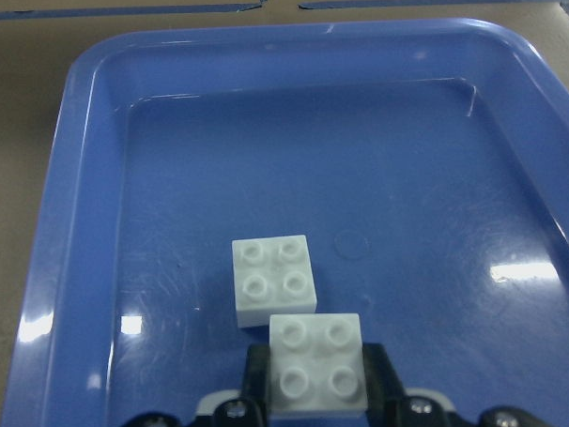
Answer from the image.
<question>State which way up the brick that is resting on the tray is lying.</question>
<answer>It is upright, with its studs facing up.</answer>
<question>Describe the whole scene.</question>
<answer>A shallow blue tray with rounded corners sits on a brownish surface, seen from above. Two white toy bricks, each with four studs on top, are in view: one rests in the tray and the other is between the dark jaws of a gripper at the bottom of the photo. Bright reflections show on the tray's glossy surface.</answer>
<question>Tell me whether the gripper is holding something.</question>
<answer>Yes, it is.</answer>
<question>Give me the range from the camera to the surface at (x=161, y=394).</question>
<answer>The depth is 16.8 centimetres.</answer>
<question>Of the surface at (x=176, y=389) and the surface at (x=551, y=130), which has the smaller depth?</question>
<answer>Pretty sure it's the surface at (x=176, y=389).</answer>
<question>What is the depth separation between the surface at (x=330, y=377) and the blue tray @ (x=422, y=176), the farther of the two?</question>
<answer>About 9.4 centimetres further away.</answer>
